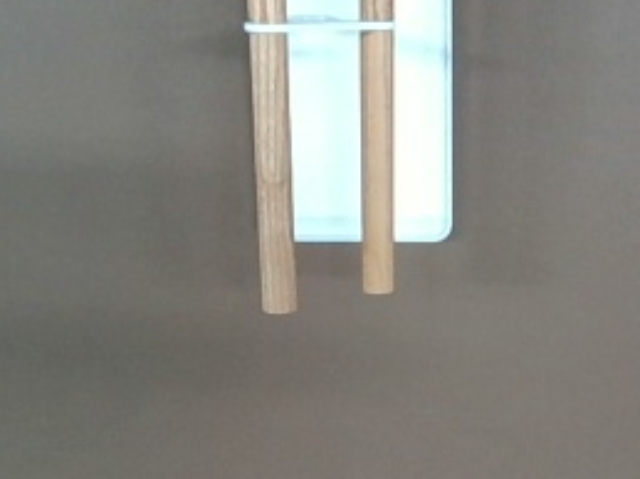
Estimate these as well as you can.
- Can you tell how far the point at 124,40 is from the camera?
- 0.532 meters.
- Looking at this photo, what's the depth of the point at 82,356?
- 0.576 meters.
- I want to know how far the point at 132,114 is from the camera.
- 0.540 meters.
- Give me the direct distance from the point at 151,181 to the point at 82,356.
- 0.113 meters.
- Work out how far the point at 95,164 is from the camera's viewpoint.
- 0.550 meters.
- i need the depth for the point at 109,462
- 0.590 meters.
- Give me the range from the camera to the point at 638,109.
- 0.499 meters.
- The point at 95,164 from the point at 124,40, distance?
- 0.069 meters.
